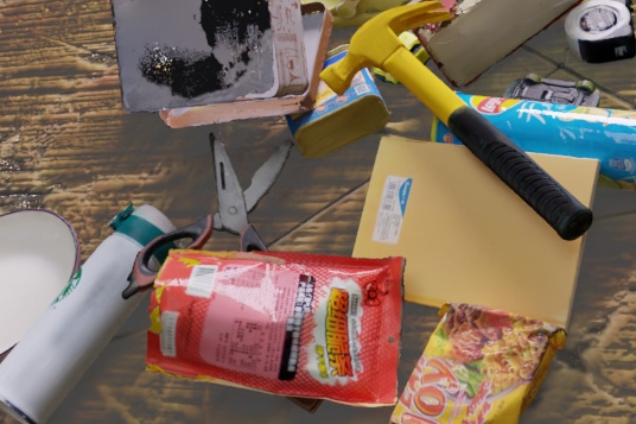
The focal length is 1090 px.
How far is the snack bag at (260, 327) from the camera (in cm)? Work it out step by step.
Endpoints: (149, 320), (400, 332)
True size ≈ 20.7 cm
Size in pixels = sqrt((400 - 149)^2 + (332 - 320)^2) = 251 px
Depth = focal length * true size / size in pixels = 1090 * 20.7 / 251 = 89.9 cm
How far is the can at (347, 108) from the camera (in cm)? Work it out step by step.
Endpoints: (287, 121), (375, 81)
True size ≈ 9.8 cm
Size in pixels = sqrt((375 - 287)^2 + (121 - 81)^2) = 97 px
Depth = focal length * true size / size in pixels = 1090 * 9.8 / 97 = 110.1 cm
